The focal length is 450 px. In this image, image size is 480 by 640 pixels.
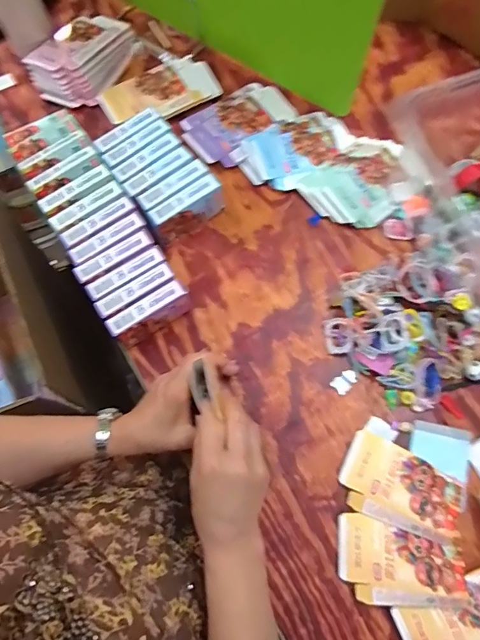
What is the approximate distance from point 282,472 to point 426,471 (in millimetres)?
154

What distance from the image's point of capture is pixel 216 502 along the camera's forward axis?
0.385 metres

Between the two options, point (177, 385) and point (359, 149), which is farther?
point (359, 149)

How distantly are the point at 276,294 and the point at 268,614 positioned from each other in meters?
0.341

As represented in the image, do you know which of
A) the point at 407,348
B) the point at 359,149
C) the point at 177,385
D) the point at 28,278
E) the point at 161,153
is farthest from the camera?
the point at 28,278

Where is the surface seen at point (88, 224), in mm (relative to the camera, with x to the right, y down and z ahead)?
(-178, -111, 528)

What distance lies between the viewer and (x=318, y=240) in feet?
1.937

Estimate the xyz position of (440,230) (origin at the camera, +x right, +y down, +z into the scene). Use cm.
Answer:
(25.4, -11.3, 57.2)

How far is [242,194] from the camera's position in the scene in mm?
619

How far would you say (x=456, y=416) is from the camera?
0.522 meters

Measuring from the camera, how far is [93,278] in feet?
1.665

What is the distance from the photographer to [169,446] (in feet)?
1.540

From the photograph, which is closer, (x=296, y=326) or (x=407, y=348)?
(x=407, y=348)

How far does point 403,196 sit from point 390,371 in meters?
0.244

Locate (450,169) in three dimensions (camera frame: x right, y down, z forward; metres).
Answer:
(0.282, -0.202, 0.604)

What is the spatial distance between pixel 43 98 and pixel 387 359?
0.605m

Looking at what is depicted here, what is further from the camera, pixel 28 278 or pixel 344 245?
pixel 28 278

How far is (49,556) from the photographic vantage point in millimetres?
269

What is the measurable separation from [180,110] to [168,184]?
0.569 ft

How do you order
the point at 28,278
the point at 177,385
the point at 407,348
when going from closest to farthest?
the point at 177,385 < the point at 407,348 < the point at 28,278

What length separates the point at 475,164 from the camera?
0.585 metres

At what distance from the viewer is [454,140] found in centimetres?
65.0

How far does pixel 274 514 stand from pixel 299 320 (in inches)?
8.93
